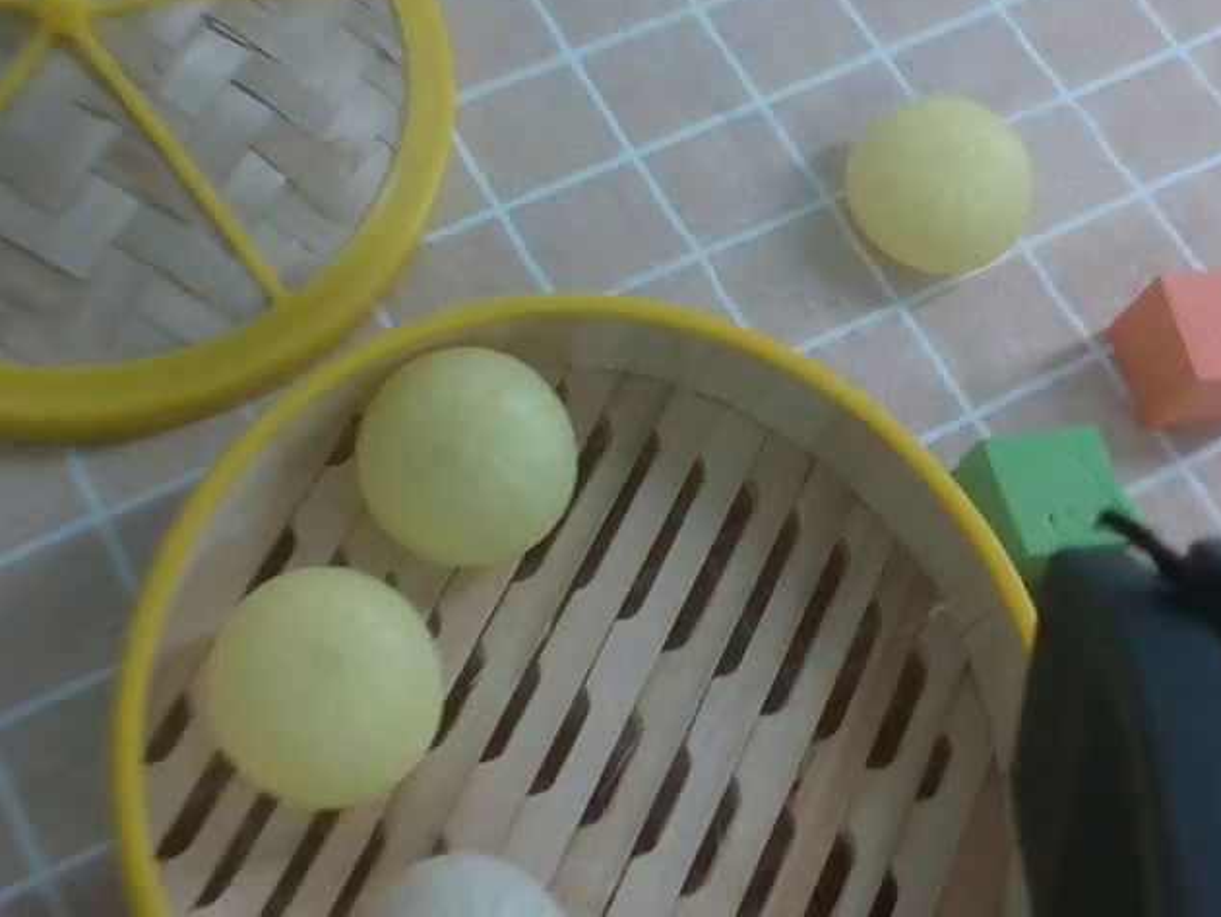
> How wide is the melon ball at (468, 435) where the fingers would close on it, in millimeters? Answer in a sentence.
The width of the melon ball at (468, 435) is 54 mm.
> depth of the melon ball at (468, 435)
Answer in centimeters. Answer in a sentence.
The melon ball at (468, 435) has a depth from the camera of 41.8 cm.
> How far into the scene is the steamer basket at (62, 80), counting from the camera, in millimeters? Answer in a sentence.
The z-distance from the camera to the steamer basket at (62, 80) is 476 mm.
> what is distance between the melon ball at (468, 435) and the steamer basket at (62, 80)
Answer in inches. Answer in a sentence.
The direct distance between the melon ball at (468, 435) and the steamer basket at (62, 80) works out to 6.1 in.
